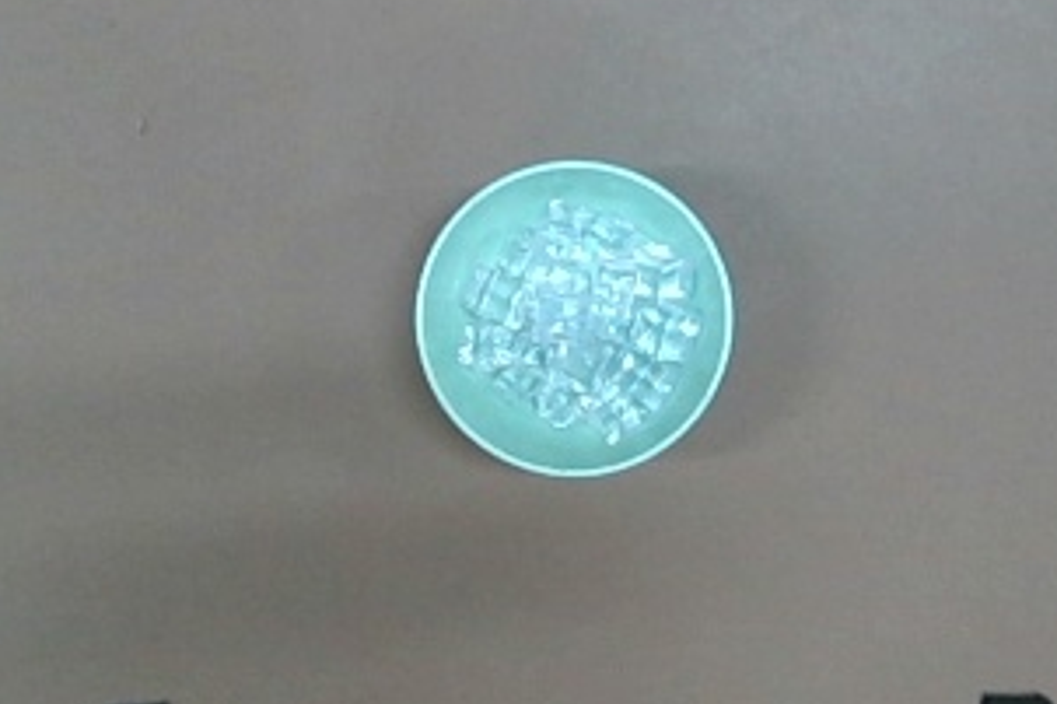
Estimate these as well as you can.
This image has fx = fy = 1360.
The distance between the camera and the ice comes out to 60 centimeters.
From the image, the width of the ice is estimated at 10 centimeters.
